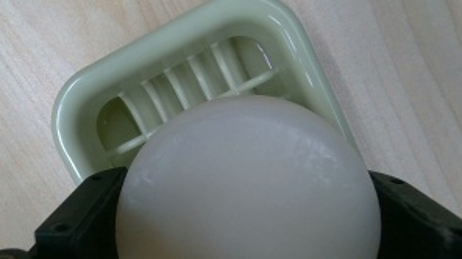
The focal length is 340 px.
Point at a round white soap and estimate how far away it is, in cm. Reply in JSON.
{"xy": [247, 222], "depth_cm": 7.6}
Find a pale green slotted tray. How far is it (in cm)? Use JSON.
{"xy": [233, 50], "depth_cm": 11.7}
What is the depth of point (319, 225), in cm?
7.6
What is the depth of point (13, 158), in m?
0.142
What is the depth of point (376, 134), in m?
0.134
